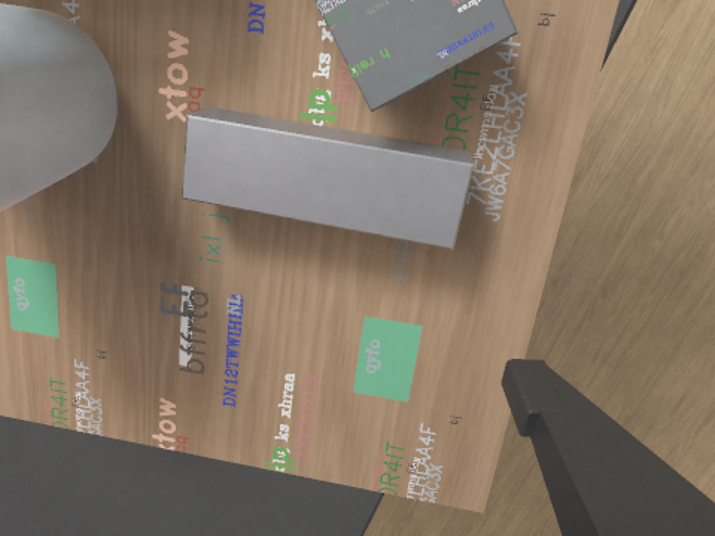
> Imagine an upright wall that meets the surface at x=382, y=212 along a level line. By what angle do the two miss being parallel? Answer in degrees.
90 degrees.
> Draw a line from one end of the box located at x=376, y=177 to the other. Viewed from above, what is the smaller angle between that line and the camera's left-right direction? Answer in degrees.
10 degrees.
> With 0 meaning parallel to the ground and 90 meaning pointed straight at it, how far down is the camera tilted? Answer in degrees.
69 degrees.
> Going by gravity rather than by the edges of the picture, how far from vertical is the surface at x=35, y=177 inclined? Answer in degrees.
2 degrees.
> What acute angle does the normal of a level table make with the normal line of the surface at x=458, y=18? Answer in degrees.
0 degrees.
